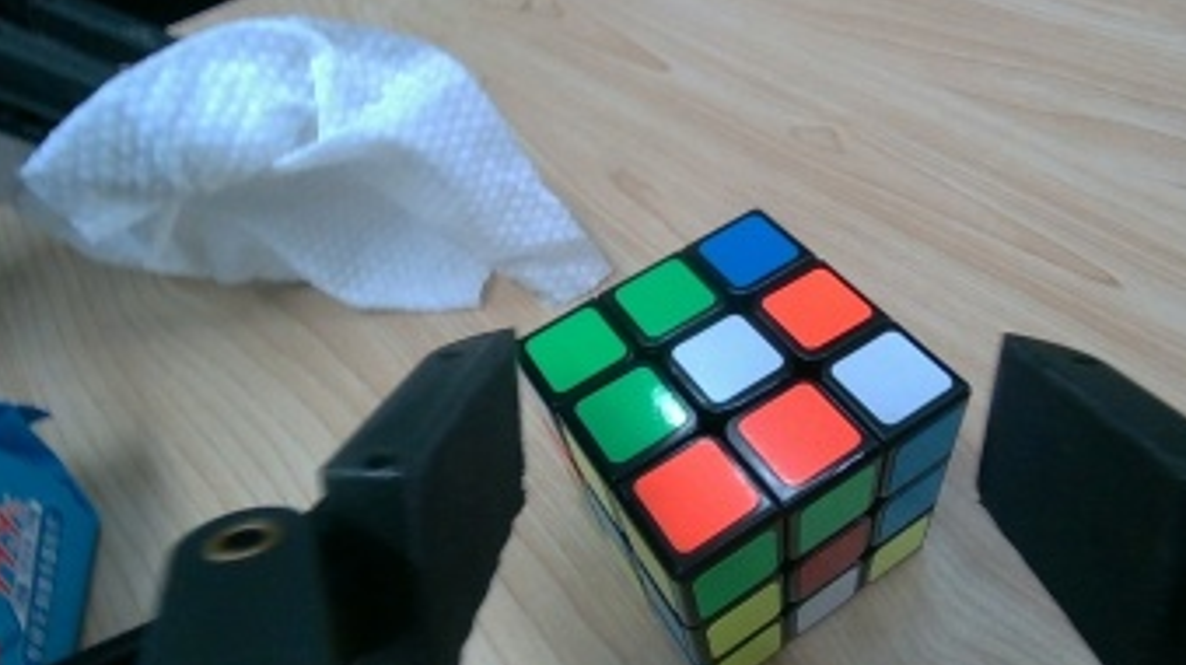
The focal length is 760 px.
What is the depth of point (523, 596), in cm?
16.5
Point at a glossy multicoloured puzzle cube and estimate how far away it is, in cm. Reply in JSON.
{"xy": [757, 411], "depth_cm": 11.9}
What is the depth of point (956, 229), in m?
0.22
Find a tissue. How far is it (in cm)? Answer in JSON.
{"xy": [295, 152], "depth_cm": 17.8}
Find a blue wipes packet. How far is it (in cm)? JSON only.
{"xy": [15, 519], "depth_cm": 16.2}
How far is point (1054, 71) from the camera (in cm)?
26.2
